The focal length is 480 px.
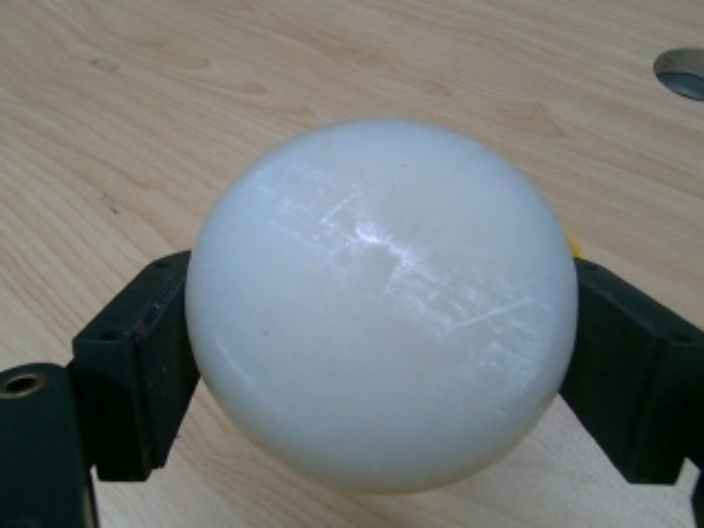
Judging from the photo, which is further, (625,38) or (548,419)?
(625,38)

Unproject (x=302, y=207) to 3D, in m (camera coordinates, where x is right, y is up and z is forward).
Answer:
(-0.008, 0.009, 0.076)

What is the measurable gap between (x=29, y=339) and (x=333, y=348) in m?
0.201

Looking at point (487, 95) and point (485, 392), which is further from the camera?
point (487, 95)

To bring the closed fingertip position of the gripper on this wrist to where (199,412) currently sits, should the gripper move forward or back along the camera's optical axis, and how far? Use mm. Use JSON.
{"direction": "forward", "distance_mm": 77}

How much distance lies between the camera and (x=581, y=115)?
0.274 meters

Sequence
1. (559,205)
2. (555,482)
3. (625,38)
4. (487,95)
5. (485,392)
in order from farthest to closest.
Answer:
1. (625,38)
2. (487,95)
3. (559,205)
4. (555,482)
5. (485,392)

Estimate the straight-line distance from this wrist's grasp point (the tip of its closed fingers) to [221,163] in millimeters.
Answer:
178

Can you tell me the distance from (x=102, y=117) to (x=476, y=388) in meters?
0.295

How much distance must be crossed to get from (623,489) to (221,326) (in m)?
0.169

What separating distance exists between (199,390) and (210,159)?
131 mm

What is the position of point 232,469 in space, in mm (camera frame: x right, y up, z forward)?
(-45, -78, 179)

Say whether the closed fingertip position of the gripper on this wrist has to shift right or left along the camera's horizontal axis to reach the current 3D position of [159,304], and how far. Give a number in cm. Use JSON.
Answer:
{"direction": "left", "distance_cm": 3.4}

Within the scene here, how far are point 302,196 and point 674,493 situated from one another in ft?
0.589

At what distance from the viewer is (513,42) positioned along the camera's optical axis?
0.309 metres

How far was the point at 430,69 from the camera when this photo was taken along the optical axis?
298 millimetres

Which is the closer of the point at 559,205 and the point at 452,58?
the point at 559,205

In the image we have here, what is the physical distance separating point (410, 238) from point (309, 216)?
16mm

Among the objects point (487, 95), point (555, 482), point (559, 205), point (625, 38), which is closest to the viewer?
point (555, 482)

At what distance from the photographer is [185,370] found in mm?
81

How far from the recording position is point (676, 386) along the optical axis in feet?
0.227

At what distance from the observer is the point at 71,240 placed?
0.776 ft

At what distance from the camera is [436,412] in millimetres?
67

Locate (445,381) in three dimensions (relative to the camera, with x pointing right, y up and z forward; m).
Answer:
(0.013, -0.017, 0.068)

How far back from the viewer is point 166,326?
0.244ft

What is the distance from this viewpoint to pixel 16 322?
0.698ft

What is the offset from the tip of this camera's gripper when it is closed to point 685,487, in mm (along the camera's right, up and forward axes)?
(114, -72, 61)
